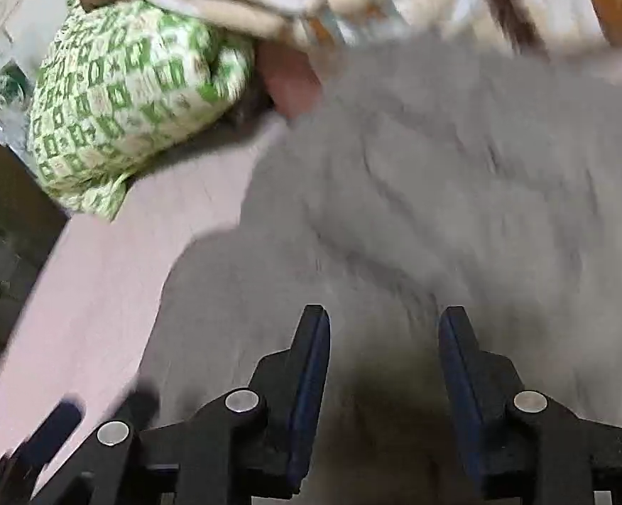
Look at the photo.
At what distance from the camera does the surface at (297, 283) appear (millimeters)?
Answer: The camera is 262 mm from the surface at (297, 283).
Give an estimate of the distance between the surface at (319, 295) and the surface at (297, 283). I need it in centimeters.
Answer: I'd say 2.3 cm.
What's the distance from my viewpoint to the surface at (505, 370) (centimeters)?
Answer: The surface at (505, 370) sits about 8.7 cm away.
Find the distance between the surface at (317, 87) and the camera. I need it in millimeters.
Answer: It's about 499 mm away.
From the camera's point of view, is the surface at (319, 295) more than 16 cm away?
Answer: Yes
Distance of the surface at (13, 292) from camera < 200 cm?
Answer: Yes
